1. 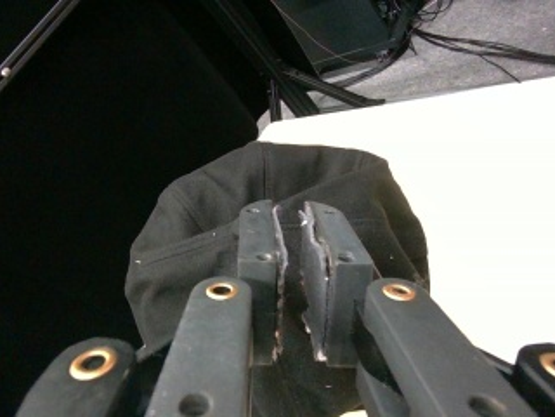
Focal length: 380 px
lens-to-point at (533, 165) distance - 16.0 in
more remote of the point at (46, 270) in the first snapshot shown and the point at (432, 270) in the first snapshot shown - The point at (46, 270) in the first snapshot shown
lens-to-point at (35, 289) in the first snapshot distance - 43.5 in
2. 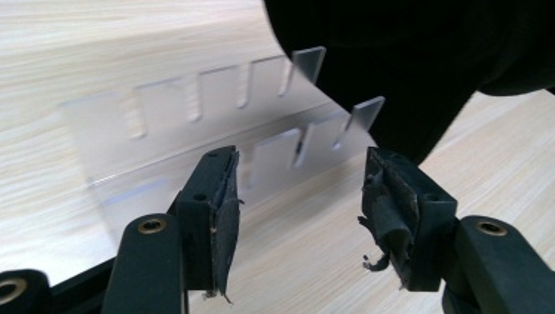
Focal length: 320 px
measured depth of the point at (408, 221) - 3.1 in
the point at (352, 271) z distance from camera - 8.3 in
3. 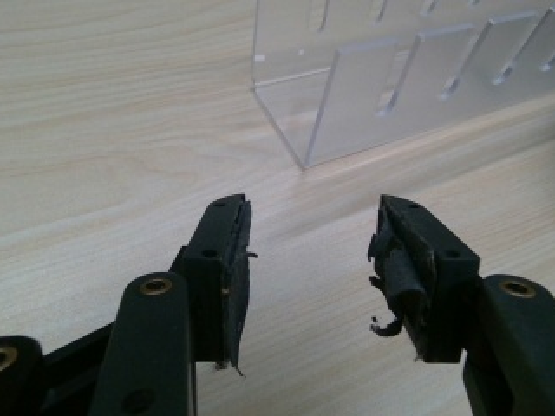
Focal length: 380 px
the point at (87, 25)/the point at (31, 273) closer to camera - The point at (31, 273)
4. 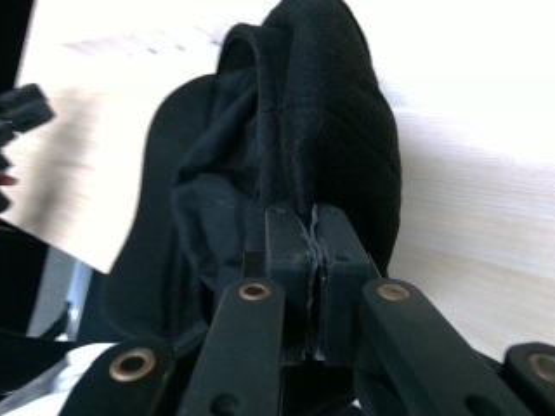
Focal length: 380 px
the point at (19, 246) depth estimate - 43.2 in
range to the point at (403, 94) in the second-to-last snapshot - 6.7 in
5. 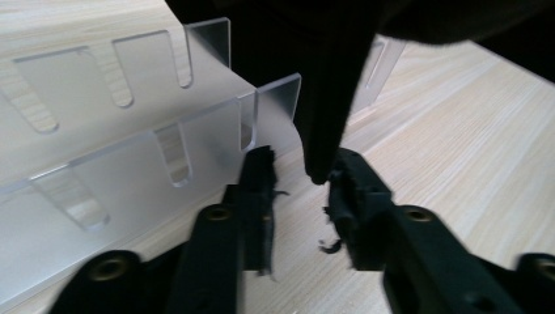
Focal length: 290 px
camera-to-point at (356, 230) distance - 3.1 in
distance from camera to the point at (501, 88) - 12.5 in
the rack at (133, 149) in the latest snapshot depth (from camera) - 4.0 in
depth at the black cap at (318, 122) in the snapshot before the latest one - 4.8 in
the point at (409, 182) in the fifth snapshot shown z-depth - 8.1 in
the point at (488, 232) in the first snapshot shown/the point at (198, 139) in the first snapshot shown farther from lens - The point at (198, 139) in the first snapshot shown
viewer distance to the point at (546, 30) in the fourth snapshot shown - 8.4 in
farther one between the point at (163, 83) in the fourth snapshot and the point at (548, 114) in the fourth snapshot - The point at (163, 83) in the fourth snapshot
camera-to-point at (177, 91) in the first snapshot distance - 54.8 in
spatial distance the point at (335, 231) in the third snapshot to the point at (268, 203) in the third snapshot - 1.3 in
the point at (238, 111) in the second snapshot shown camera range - 9.5 in
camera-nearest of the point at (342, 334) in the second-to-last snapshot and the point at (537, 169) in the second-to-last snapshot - The point at (342, 334) in the second-to-last snapshot
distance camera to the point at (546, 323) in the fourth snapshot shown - 7.8 in
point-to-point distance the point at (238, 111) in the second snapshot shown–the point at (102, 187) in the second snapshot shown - 4.2 in
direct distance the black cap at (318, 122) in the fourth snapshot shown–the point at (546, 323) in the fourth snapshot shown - 6.8 in
